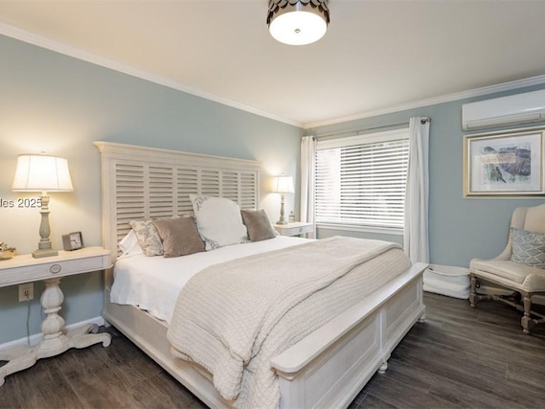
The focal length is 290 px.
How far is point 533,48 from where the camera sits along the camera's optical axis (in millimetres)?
2459

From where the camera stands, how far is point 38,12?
2.01 meters

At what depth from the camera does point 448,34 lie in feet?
7.31

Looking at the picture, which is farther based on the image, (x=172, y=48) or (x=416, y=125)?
(x=416, y=125)

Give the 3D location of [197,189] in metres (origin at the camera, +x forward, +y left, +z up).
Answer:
(3.32, 0.87, 0.18)

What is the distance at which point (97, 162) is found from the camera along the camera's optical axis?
2617mm

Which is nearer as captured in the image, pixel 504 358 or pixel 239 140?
pixel 504 358

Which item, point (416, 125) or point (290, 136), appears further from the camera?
point (290, 136)

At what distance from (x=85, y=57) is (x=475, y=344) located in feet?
13.4

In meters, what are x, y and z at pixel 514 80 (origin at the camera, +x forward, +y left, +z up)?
(3.12, -2.65, 1.35)

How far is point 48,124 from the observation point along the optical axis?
2361 millimetres

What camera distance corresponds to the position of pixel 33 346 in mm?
2238

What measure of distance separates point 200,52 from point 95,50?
2.99ft

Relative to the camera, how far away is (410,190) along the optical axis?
12.6 feet

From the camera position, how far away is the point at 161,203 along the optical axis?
3.00 m

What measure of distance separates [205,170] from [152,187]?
680mm

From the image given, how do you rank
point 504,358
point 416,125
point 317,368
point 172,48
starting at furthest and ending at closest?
1. point 416,125
2. point 172,48
3. point 504,358
4. point 317,368

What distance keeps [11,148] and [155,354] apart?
1.90 m

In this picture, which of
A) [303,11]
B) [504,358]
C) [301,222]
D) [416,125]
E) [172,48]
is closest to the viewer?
[303,11]

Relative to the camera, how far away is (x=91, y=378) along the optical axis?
189 centimetres

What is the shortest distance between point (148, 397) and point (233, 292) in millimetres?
890

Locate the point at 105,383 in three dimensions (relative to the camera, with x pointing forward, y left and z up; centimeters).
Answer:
(184, 107, -115)

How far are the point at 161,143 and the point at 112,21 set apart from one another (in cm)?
121
